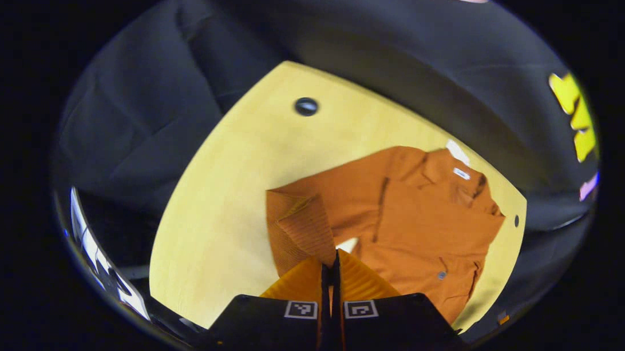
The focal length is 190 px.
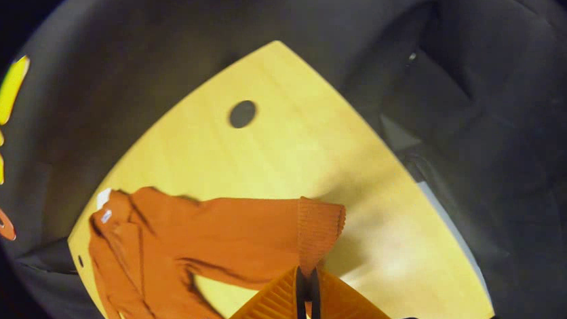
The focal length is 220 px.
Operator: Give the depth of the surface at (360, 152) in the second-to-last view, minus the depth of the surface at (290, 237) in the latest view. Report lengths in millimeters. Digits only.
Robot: 97
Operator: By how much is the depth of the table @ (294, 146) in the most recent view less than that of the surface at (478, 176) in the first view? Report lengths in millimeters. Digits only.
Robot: 56
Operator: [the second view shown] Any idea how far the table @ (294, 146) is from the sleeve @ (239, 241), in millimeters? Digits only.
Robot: 155
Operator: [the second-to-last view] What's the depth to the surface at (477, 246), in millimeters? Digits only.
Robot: 271
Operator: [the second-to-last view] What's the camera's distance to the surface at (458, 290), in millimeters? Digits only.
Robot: 243
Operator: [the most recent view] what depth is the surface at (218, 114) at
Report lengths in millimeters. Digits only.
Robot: 335
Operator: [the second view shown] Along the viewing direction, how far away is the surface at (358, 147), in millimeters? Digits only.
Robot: 246
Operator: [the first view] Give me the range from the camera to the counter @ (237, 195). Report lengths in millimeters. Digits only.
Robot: 288
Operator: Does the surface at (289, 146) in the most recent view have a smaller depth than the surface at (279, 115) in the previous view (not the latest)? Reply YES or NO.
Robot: YES
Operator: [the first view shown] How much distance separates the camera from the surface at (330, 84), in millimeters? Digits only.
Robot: 384
